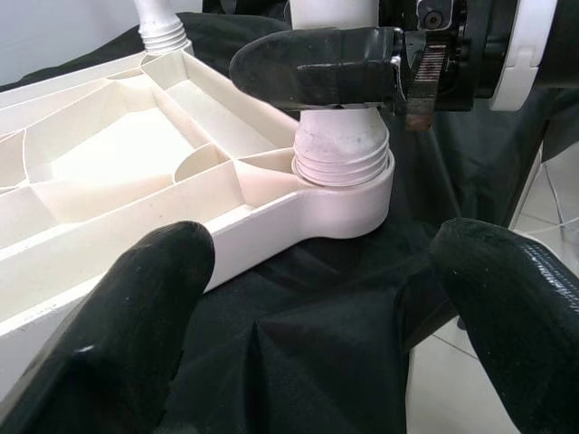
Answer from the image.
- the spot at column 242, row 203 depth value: 207 mm
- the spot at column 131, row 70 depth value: 310 mm
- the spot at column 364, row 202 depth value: 189 mm
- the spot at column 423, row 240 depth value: 199 mm
